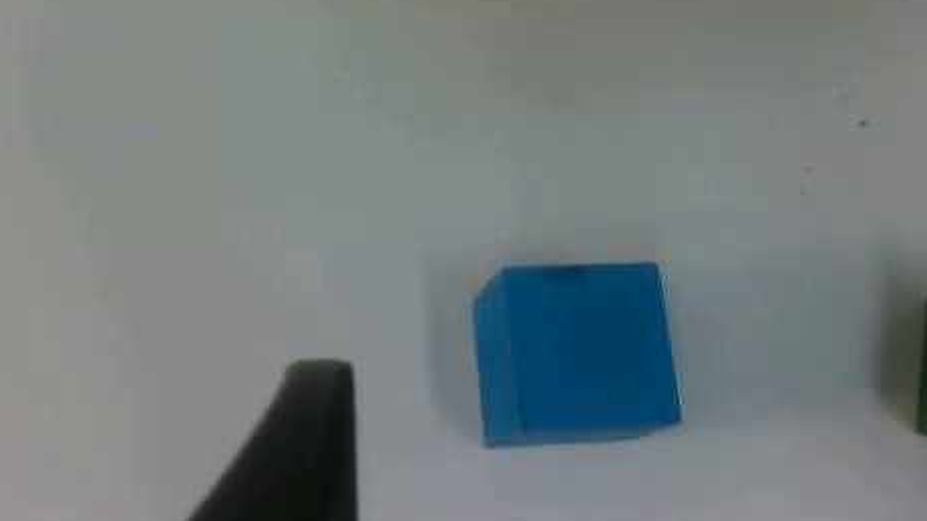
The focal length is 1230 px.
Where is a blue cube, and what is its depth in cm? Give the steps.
Position in the image: (572, 338)
Edge pixels: (476, 359), (669, 347)
Size in the image = √((669 − 476)² + (359 − 347)²) = 193 px
Actual size ≈ 6.2 cm
Depth = focal length × actual size / size in the image = 1230 × 6.2 / 193 = 39.5 cm
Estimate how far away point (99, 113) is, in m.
0.42
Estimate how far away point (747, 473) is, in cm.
40.7
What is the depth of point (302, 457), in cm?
9.4
